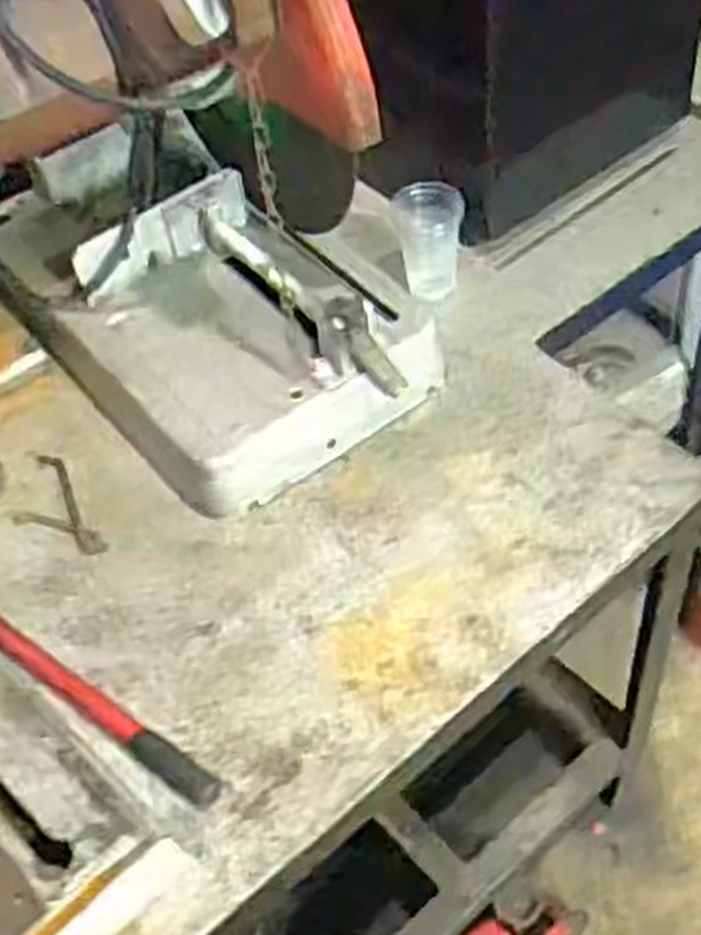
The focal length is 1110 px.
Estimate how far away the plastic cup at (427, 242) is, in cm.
105.4
